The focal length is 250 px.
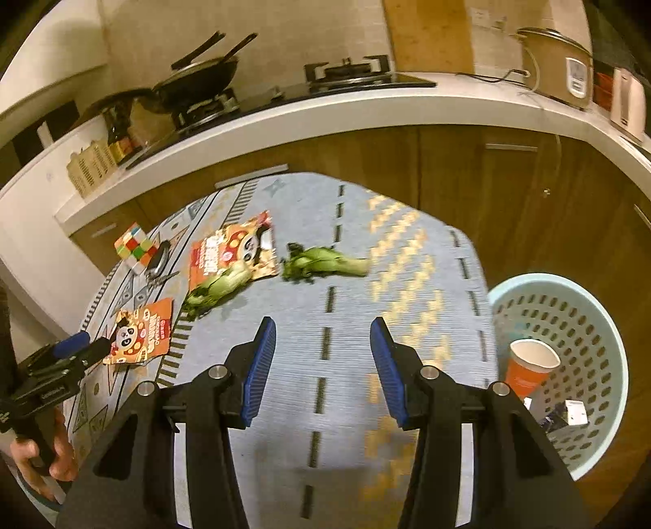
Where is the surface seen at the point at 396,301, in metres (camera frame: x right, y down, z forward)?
(0.058, 0.030, 0.196)

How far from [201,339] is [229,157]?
1.000 feet

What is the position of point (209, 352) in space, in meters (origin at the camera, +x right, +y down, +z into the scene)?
(-0.106, 0.080, 0.203)

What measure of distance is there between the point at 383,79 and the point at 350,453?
2.027ft

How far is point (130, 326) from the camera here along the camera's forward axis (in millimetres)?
241

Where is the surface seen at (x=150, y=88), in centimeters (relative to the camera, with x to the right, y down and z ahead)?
(-40.4, -40.8, 36.3)

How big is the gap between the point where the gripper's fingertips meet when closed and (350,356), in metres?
0.056

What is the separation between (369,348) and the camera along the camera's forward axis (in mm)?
174

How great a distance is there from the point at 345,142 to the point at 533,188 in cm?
44.3

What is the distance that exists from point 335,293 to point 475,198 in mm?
413

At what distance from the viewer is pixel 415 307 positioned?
0.189 meters

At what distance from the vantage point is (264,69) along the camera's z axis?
68.9 cm

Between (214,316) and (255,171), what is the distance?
0.279 m

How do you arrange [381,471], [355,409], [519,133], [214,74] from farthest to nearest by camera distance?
1. [214,74]
2. [519,133]
3. [355,409]
4. [381,471]

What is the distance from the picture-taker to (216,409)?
0.200 feet

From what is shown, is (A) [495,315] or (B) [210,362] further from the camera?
(A) [495,315]

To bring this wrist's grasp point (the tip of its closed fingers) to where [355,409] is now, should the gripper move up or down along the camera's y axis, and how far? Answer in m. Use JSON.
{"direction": "down", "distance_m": 0.060}

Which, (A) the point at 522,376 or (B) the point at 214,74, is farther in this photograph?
(B) the point at 214,74

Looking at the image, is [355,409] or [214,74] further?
[214,74]

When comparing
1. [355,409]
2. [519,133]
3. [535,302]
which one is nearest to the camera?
[355,409]

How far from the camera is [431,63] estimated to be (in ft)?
2.029

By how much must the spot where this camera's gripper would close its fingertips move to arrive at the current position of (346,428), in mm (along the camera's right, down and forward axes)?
(13, 71, 9)

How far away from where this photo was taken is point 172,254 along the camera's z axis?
0.329 m

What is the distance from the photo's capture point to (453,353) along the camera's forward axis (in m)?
0.158

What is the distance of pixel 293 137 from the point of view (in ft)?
1.173

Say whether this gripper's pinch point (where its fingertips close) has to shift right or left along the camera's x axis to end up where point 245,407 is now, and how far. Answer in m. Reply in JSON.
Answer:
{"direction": "left", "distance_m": 0.026}

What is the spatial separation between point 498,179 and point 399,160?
0.227 m
